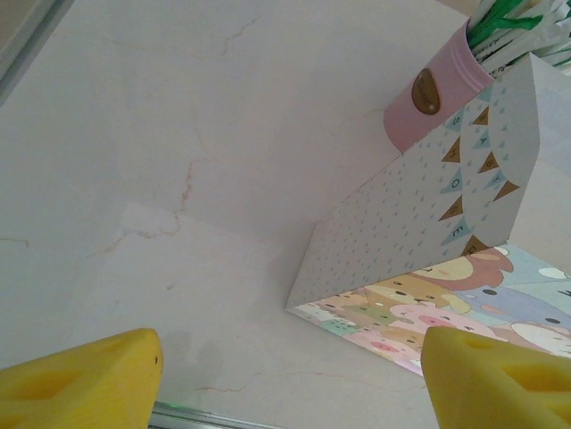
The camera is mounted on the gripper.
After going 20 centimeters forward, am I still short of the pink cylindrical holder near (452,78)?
yep
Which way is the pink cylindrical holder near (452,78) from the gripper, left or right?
right
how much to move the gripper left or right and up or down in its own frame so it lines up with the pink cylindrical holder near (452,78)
17.5 centimeters to the right, 4.1 centimeters up
